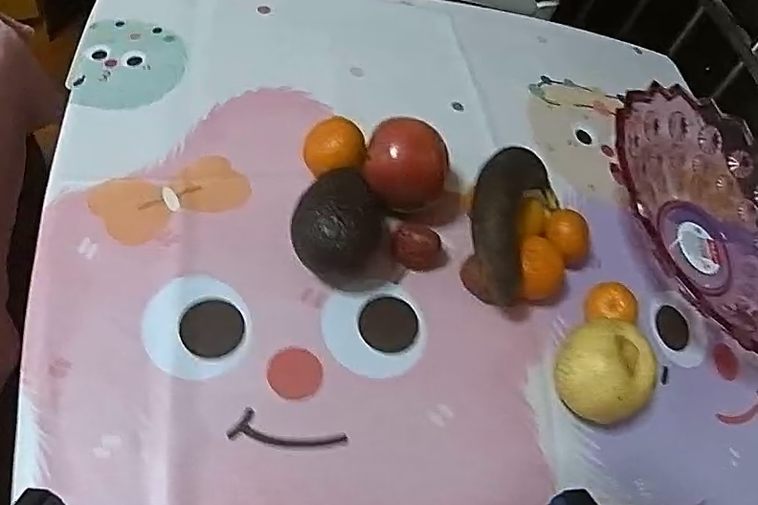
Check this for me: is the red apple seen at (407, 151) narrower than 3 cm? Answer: No
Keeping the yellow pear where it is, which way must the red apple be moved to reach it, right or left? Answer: Right
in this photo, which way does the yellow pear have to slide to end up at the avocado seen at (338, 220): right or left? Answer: Left
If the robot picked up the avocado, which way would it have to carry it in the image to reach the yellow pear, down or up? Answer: Down
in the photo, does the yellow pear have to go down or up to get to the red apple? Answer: Up
